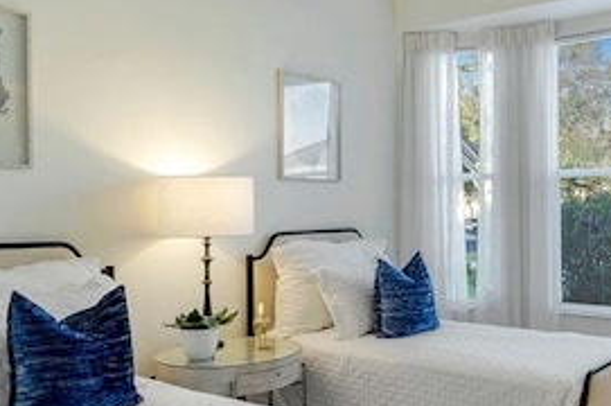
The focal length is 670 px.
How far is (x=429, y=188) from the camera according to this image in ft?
14.5

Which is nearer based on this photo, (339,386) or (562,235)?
(339,386)

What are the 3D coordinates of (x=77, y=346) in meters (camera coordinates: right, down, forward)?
(-0.64, 0.43, 2.18)

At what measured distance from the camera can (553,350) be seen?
109 inches

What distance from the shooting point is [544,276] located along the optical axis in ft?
13.1

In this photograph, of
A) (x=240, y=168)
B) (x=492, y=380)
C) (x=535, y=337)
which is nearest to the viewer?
(x=492, y=380)

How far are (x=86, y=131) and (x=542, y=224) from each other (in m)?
2.58

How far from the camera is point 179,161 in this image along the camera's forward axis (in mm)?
3418

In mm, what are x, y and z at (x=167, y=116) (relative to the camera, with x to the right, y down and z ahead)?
(-603, -401, 3381)

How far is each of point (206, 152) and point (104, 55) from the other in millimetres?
633

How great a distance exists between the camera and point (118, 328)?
2334mm

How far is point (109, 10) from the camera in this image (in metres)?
3.20

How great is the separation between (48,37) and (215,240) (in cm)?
118

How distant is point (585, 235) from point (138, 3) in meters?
2.83

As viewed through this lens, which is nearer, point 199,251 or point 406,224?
point 199,251

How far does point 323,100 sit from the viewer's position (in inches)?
161

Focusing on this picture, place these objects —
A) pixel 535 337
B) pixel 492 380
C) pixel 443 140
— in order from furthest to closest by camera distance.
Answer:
pixel 443 140
pixel 535 337
pixel 492 380

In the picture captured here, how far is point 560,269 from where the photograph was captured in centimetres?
402

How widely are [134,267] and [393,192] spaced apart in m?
1.94

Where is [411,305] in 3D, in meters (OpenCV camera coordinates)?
(0.54, 0.51, 3.29)

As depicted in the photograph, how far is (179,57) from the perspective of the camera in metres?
3.43

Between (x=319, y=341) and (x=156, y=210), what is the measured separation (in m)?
0.96
